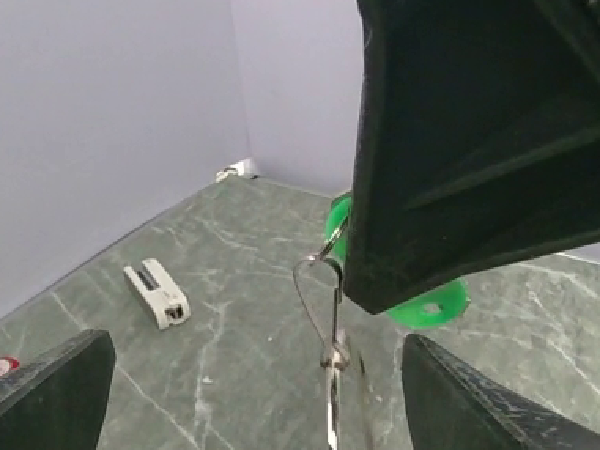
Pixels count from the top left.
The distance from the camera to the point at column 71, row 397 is 0.121 meters.
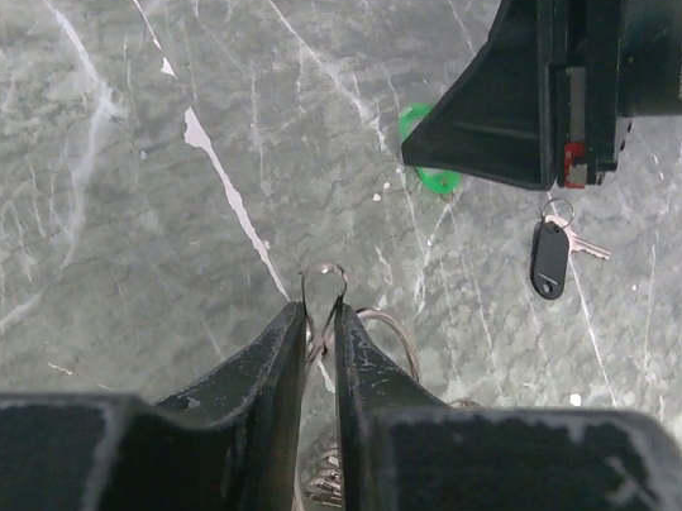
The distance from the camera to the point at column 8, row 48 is 0.204 meters.
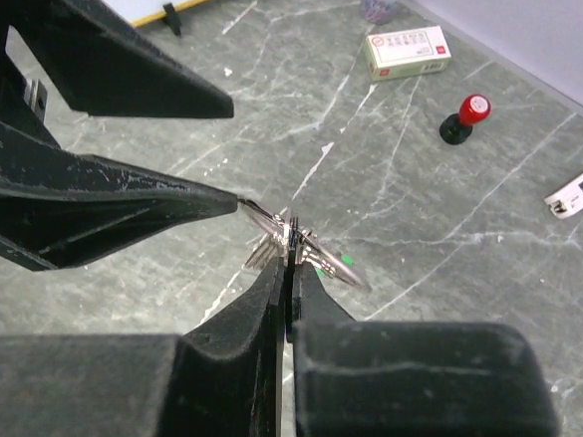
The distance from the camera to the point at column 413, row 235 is 0.506 meters.
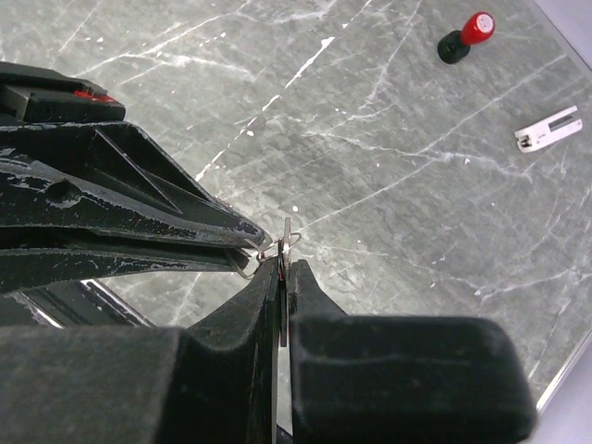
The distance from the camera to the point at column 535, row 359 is 0.555 meters.
